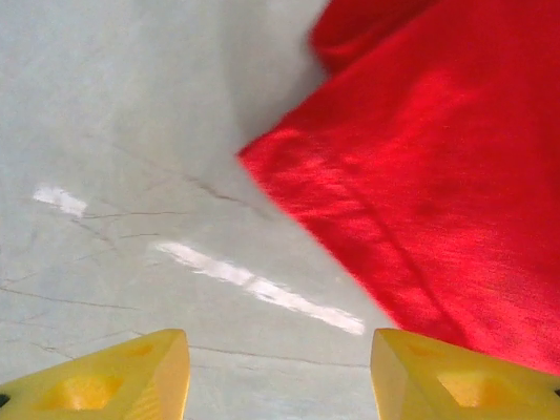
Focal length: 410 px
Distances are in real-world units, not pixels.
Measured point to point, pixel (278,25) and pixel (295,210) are 50 millimetres apart.
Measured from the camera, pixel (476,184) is 121 millimetres away.
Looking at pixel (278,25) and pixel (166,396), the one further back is pixel (278,25).
